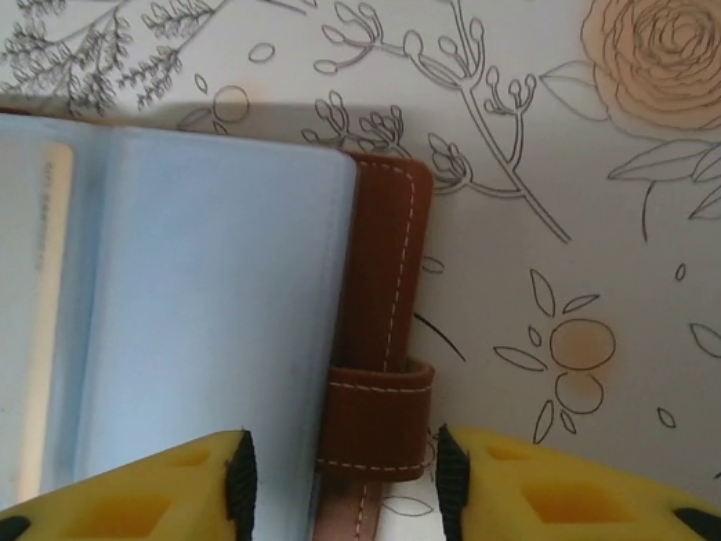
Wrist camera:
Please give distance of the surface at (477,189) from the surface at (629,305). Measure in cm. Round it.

4 centimetres

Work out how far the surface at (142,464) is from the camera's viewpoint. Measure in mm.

77 millimetres

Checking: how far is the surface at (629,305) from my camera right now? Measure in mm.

112 millimetres

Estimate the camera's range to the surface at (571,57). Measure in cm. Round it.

11 centimetres

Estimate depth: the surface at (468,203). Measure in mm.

116 millimetres

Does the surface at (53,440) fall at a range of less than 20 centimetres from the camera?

yes

